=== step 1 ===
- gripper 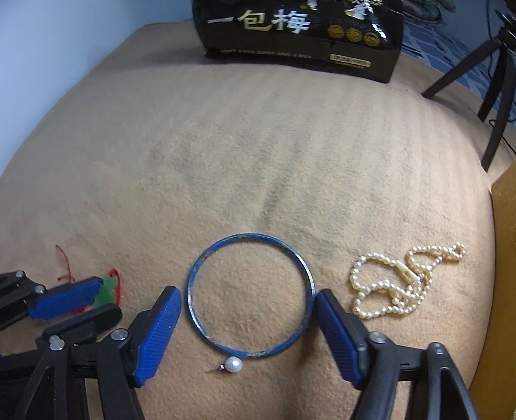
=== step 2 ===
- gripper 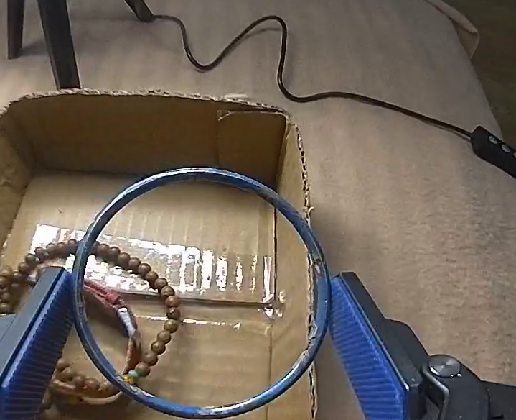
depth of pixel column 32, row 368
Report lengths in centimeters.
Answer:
8.1 cm
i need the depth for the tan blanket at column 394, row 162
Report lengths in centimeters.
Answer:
28.8 cm
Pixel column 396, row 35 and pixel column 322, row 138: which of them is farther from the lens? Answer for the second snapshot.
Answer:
pixel column 396, row 35
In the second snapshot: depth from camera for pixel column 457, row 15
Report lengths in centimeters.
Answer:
39.7 cm
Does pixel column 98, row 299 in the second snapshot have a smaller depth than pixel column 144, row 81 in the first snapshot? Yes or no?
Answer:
yes
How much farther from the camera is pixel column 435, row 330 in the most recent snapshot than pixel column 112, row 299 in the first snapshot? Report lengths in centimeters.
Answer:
11.0 cm
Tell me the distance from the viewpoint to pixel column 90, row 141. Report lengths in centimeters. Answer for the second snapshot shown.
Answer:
24.1 cm
